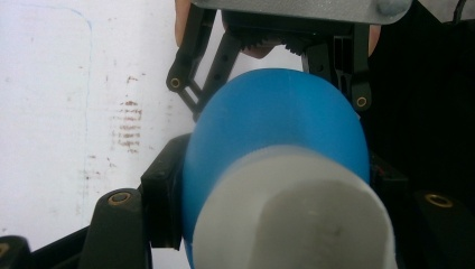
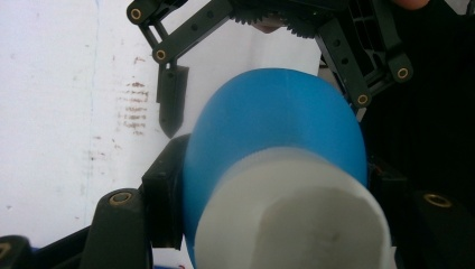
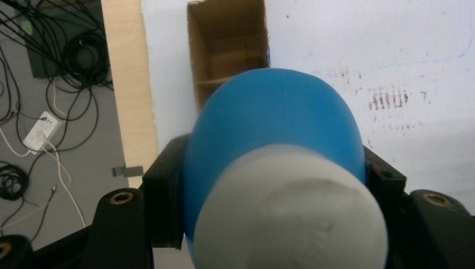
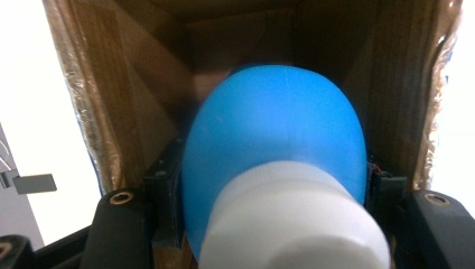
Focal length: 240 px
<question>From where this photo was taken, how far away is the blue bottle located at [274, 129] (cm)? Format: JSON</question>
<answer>{"result_cm": 6.8}</answer>
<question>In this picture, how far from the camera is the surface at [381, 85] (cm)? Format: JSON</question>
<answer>{"result_cm": 8.8}</answer>
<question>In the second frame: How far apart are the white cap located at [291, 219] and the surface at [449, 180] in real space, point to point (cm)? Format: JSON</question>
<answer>{"result_cm": 40.0}</answer>
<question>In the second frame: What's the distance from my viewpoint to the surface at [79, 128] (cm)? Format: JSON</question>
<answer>{"result_cm": 34.1}</answer>
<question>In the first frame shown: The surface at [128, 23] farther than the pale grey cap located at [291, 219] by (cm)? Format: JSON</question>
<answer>{"result_cm": 27.9}</answer>
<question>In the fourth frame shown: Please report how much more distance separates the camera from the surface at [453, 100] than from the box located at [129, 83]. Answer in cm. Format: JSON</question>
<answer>{"result_cm": 14.0}</answer>
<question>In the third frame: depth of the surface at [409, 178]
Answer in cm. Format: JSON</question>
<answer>{"result_cm": 46.7}</answer>
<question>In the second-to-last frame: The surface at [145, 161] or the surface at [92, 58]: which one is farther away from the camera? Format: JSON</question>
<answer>{"result": "surface at [92, 58]"}</answer>
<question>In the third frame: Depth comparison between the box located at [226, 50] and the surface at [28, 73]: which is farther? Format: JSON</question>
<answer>{"result": "surface at [28, 73]"}</answer>
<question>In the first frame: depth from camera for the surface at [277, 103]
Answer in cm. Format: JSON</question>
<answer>{"result_cm": 6.8}</answer>
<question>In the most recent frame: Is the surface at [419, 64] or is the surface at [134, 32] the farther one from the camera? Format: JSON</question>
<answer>{"result": "surface at [134, 32]"}</answer>
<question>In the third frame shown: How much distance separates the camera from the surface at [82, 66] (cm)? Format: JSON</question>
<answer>{"result_cm": 112.2}</answer>
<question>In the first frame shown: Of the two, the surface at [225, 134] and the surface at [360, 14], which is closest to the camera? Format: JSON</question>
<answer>{"result": "surface at [225, 134]"}</answer>
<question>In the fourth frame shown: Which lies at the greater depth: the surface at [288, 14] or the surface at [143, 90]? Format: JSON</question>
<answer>{"result": "surface at [288, 14]"}</answer>
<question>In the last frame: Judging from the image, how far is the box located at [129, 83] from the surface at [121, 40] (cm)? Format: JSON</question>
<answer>{"result_cm": 1.5}</answer>
